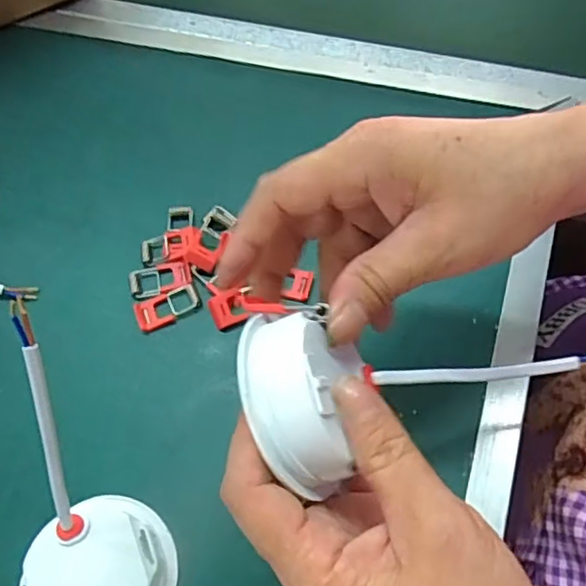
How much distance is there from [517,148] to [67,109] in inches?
13.30

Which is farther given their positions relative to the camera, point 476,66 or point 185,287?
point 476,66

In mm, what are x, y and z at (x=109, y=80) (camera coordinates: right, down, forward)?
(-134, -154, 443)

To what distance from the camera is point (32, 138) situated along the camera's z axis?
1.392 feet

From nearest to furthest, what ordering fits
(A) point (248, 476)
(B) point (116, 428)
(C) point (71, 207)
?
(A) point (248, 476), (B) point (116, 428), (C) point (71, 207)

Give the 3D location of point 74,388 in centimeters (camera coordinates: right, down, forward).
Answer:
(-12.2, 5.3, 33.4)

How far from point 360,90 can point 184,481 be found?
0.277 metres

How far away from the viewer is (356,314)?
0.225m

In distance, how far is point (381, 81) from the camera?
41.6cm

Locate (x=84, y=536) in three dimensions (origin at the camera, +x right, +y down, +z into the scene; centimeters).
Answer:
(-9.6, 11.2, 27.5)

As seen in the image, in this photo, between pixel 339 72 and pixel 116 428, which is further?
pixel 339 72

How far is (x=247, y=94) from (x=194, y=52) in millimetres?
55

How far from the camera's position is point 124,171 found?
0.404 meters

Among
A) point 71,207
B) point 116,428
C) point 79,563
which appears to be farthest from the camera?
point 71,207

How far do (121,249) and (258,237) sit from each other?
16.6 centimetres

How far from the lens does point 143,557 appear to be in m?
0.273

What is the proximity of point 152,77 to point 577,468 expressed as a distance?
0.373m

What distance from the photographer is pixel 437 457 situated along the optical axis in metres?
0.303

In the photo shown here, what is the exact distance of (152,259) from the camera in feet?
1.194

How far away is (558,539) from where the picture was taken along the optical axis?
0.319 metres

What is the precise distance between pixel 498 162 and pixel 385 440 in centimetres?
10.3

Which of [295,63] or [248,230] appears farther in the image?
[295,63]

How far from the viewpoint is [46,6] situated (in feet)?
1.554
